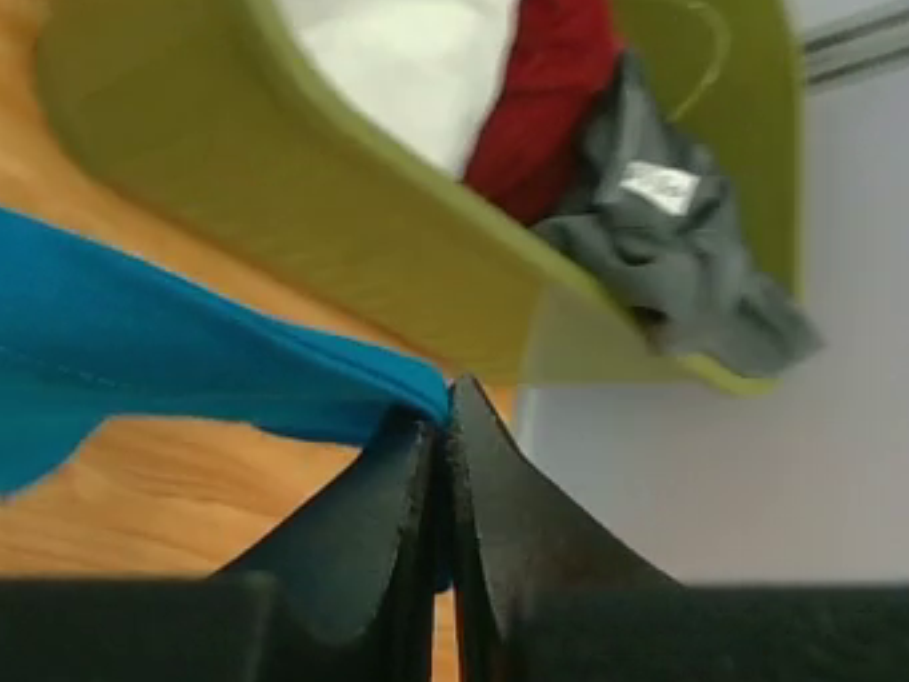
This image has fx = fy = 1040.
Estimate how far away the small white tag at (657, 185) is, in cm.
49.0
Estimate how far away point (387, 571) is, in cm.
8.1
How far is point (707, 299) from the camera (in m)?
0.387
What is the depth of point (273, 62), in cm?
30.5
